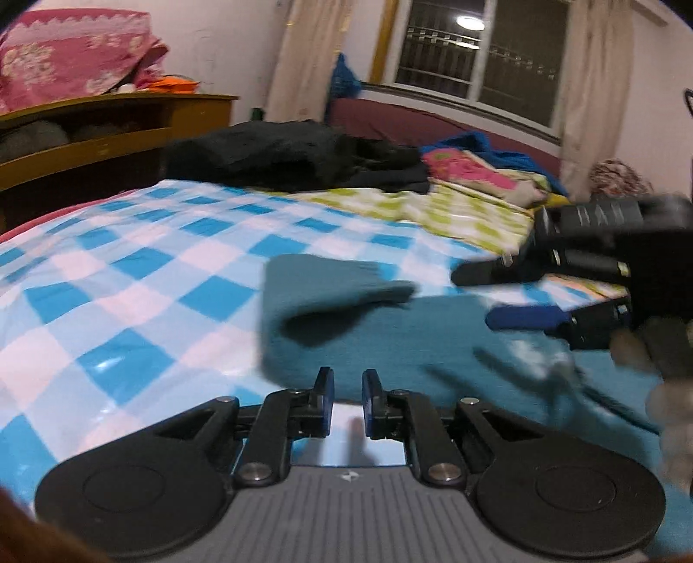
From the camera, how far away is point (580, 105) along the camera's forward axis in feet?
4.428

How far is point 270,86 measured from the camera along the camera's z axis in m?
1.894

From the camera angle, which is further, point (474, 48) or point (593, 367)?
point (474, 48)

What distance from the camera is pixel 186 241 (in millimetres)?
335

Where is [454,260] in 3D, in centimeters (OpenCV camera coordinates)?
(14.0, -5.6, 42.0)

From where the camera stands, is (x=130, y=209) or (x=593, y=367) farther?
(x=130, y=209)

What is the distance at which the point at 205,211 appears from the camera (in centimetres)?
43.2

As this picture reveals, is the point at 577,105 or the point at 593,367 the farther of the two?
the point at 577,105

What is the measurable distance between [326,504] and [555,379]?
8.76 inches

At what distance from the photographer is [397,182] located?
773 millimetres

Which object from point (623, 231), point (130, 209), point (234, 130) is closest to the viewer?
point (623, 231)

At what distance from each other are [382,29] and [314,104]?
767 mm

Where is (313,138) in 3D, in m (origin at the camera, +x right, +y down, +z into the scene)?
(-0.074, -0.329, 0.588)

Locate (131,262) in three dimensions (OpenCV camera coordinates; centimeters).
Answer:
(-22.6, -4.2, 27.9)

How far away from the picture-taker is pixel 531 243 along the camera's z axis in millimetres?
114

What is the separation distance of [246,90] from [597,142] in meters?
2.306

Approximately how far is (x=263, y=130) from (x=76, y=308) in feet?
1.702

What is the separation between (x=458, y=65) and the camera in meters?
1.748

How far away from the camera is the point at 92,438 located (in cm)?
12.1

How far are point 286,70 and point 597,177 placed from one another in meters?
2.060

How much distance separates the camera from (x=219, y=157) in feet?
1.806

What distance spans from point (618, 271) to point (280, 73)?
7.309ft

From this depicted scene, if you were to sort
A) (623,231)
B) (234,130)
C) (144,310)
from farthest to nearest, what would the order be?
(234,130) → (144,310) → (623,231)
